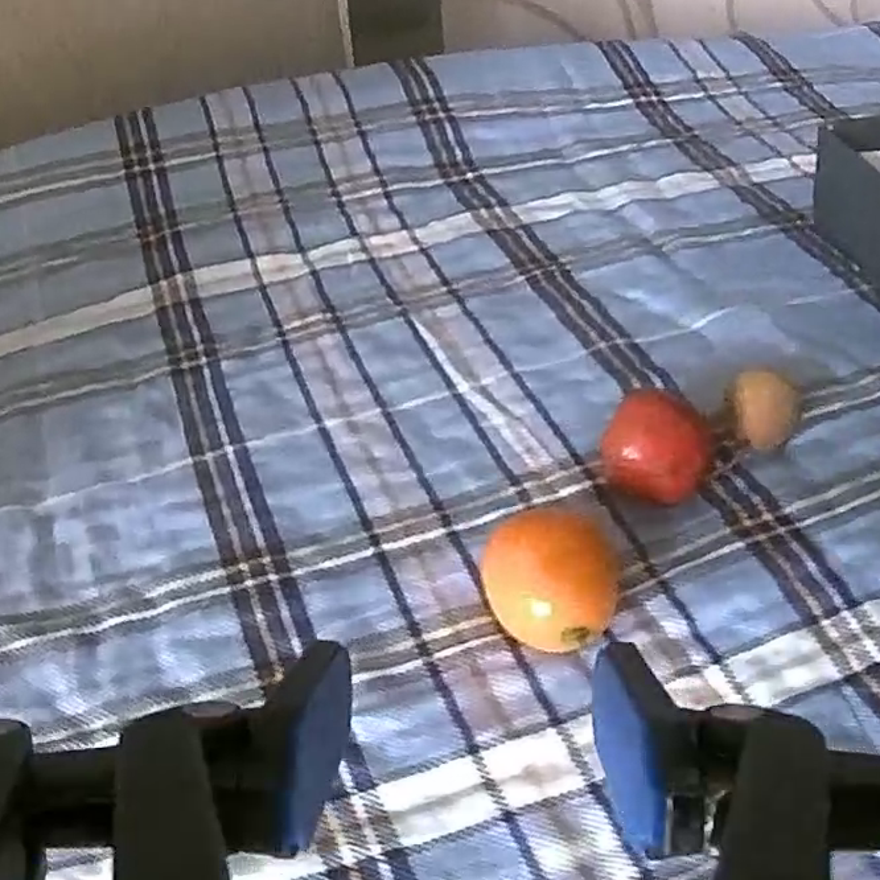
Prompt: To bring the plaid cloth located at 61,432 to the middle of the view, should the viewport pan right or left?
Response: left

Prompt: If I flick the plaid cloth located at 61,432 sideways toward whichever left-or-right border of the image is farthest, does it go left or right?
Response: right

